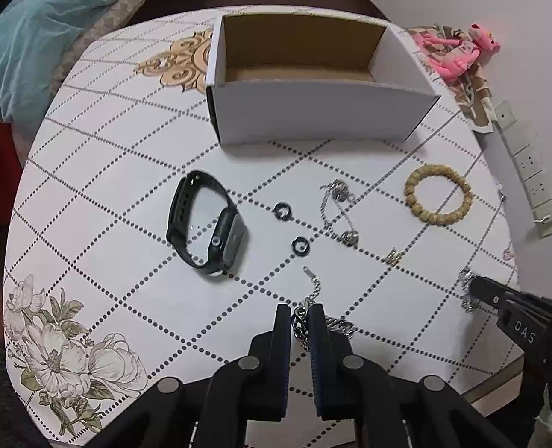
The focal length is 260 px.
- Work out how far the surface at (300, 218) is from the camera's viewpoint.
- 19.7 cm.
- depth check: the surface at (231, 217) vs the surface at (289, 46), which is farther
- The surface at (289, 46).
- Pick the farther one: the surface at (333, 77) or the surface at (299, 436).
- The surface at (333, 77).
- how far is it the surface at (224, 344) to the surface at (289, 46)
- 28.6 cm.
